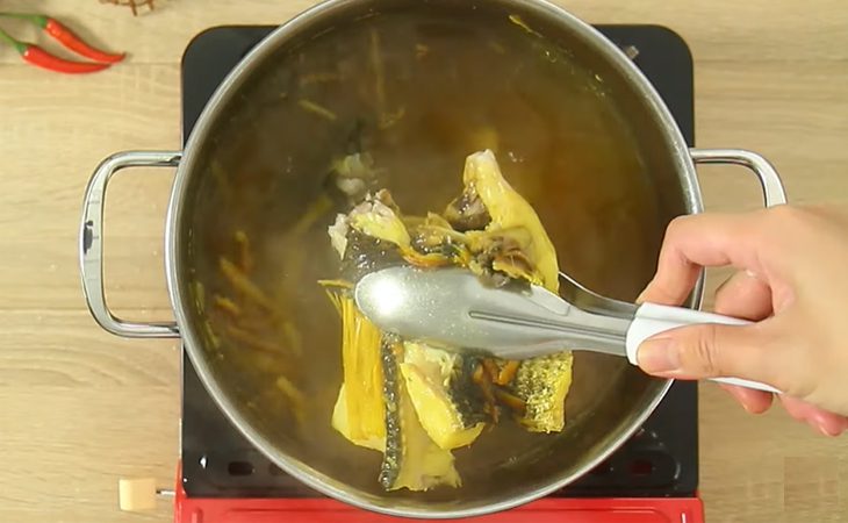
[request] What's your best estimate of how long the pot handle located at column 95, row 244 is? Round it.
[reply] My estimate is 10 centimetres.
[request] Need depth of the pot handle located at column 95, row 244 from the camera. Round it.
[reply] It's about 77 centimetres away.
